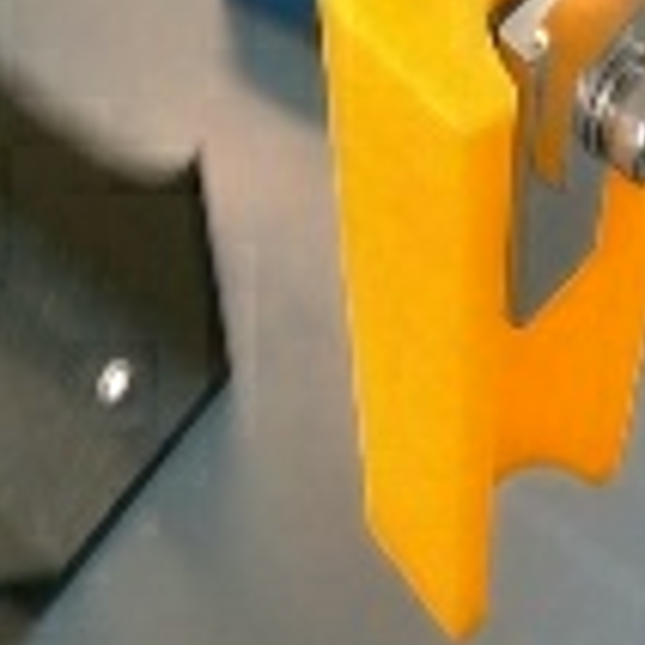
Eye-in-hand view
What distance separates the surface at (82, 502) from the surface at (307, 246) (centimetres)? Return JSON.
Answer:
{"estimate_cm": 11.0}
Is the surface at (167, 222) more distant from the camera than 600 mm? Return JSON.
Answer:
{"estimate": false}
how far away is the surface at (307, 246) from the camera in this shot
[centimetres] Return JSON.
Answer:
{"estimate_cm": 36.1}
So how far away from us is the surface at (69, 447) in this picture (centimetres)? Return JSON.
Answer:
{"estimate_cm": 31.2}
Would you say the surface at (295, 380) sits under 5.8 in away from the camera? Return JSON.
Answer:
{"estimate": false}
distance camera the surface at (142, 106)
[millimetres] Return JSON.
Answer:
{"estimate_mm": 405}
